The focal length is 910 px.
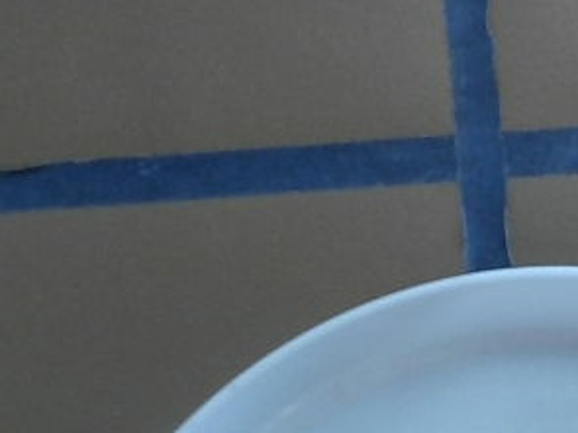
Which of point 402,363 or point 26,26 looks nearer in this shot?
point 402,363

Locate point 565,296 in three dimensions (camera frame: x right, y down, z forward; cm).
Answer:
(5.1, 1.5, 16.4)

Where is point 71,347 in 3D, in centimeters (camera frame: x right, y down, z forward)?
(-4.3, 2.6, 18.7)

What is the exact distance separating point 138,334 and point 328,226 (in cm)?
4.3

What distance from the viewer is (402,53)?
18.8 cm

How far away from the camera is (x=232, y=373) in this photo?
0.18 meters

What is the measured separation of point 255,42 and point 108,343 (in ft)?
0.22

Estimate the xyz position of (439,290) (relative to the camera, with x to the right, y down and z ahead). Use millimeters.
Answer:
(28, 14, 166)

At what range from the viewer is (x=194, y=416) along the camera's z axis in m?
0.17

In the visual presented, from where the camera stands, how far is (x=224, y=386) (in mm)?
182

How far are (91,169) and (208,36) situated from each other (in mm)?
36

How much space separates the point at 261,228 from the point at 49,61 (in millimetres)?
56

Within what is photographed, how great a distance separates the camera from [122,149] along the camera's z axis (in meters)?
0.19

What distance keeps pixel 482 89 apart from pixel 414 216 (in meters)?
0.03

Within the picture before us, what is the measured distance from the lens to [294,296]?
0.601 ft

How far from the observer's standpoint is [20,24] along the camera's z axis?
0.20m

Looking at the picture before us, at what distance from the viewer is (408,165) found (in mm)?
184

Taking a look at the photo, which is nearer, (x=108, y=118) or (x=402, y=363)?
(x=402, y=363)

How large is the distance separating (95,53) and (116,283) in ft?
0.16

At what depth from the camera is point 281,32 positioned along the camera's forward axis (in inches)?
7.57
